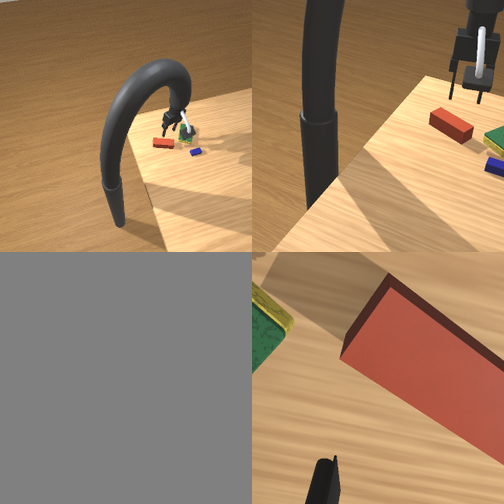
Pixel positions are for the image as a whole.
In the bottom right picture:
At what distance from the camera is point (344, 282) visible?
17.5 centimetres

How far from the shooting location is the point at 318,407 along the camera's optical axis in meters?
0.205

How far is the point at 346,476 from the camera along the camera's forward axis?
8.90 inches

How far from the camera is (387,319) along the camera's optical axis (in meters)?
0.147

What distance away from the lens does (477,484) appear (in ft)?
0.751

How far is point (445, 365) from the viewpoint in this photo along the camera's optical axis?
0.510 ft

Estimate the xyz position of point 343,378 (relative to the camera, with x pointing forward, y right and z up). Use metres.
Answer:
(0.197, -0.019, 0.000)

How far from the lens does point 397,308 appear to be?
0.145 m

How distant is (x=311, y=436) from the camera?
0.213 m

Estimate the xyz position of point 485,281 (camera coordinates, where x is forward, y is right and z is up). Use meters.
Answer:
(0.175, 0.052, 0.046)

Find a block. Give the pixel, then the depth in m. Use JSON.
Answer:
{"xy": [446, 373], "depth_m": 0.157}
